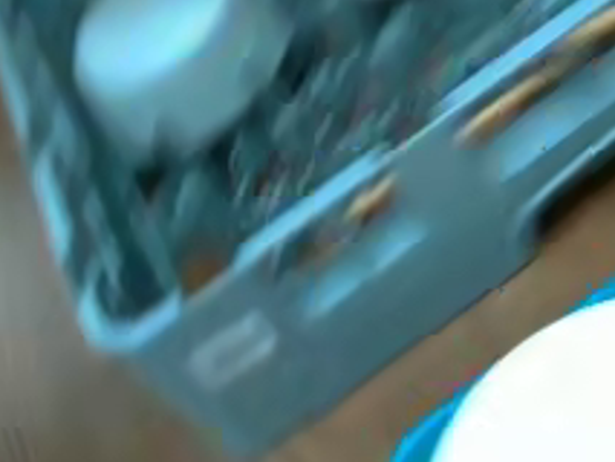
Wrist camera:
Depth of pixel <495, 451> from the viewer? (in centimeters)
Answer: 36.4
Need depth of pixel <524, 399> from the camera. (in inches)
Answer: 14.5
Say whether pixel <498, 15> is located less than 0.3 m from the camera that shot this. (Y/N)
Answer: N
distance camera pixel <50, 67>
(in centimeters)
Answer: 54.5
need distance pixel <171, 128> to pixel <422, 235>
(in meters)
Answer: 0.162
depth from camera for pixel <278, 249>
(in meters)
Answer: 0.356
